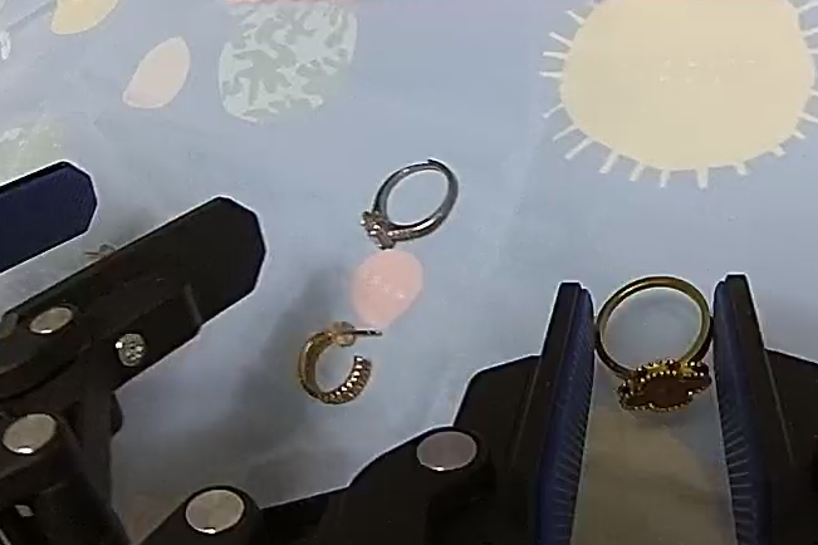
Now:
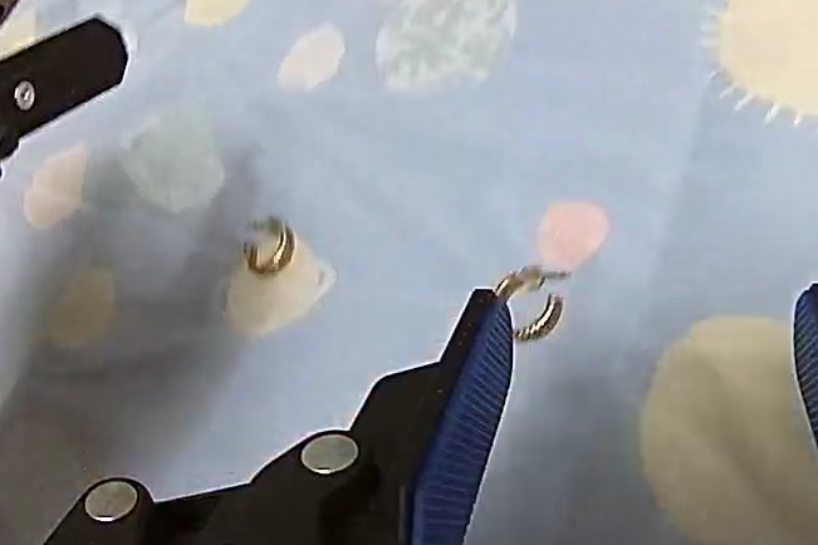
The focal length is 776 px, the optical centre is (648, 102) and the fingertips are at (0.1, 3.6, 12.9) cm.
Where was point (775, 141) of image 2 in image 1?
[610, 194]
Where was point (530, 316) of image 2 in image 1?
[337, 377]
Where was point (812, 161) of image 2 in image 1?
[650, 219]
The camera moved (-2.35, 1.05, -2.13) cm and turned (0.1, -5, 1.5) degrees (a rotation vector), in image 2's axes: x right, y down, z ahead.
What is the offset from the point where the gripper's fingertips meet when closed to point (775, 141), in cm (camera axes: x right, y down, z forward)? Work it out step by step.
Same point in image 1: (610, 194)
Lens distortion: small
Corrected for the turn = (610, 194) rotated by (-0.1, 5, -1.5) degrees = (680, 195)
Disparity in x = 680 − 775 = -95 px
Pixels from centre = 680 − 648 = 32 px
Depth = (focal length × move right − pixels from centre × move ahead) ÷ disparity = (776 × (-2.35) − 32 × (-2.13)) ÷ (-95) = (-1823.6 − (-68.16)) ÷ (-95) = -1755.44 ÷ (-95) = 18.5 cm
Right of the camera = (x − centre x) × depth ÷ focal length = (775 − 648) × 18.5 ÷ 776 = 3.0 cm
Down from the camera = (y − centre y) × depth ÷ focal length = (141 − 102) × 18.5 ÷ 776 = 0.9 cm
Offset = (right, down, depth) − fingertips = (3.0, 0.9, 18.5) − (0.1, 3.6, 12.9) = (2.9, -2.7, 5.6) cm
Would the fingertips close on that exact spot? no
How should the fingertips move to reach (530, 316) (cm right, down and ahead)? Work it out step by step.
Same point in image 1: (337, 377)
Lens distortion: too large to triangulate
Depth by eye ≈ 17.6 cm
Right of the camera ≈ -2.8 cm
Down from the camera ≈ 5.0 cm
Offset = (right, down, depth) − fingertips = (-2.8, 5.0, 17.6) − (0.1, 3.6, 12.9) = (-2.9, 1.4, 4.7) cm
Would the fingertips close on that exact spot? no
